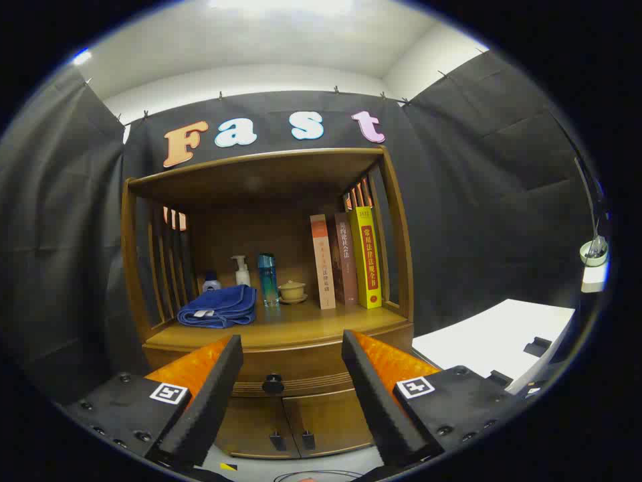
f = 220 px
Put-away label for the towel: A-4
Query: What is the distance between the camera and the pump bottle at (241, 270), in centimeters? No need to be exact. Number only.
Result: 67
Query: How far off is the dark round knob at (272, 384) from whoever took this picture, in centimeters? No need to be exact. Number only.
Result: 30
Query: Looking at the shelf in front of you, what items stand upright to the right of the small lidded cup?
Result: Books
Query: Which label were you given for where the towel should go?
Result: The towel should go to A-4.
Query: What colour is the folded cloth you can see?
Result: Blue
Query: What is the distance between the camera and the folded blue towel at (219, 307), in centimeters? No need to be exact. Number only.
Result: 46
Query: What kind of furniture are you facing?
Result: A wooden cabinet with an open shelf
